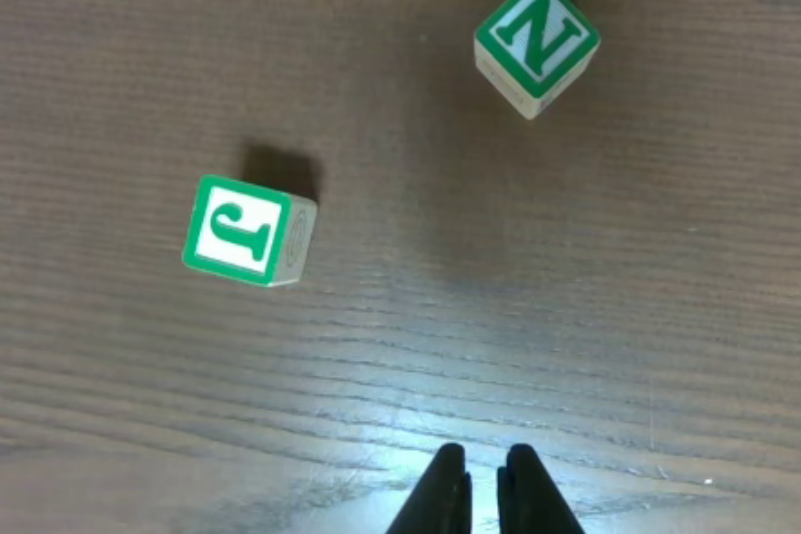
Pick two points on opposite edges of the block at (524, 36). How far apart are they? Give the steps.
True size ~ 3.1 cm
Edge pixels: (498, 10), (570, 82)
Apparent size = sqrt((570 - 498)**2 + (82 - 10)**2) = 102 px
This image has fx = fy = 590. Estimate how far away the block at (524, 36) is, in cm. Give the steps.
Depth = focal length * true size / apparent size = 590 * 3.1 / 102 = 17.9 cm
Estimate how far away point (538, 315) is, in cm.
21.6
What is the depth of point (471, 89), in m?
0.213
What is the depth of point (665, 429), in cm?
21.8
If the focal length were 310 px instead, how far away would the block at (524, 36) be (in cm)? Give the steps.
Depth = focal length * true size / apparent size = 310 * 3.1 / 102 = 9.4 cm
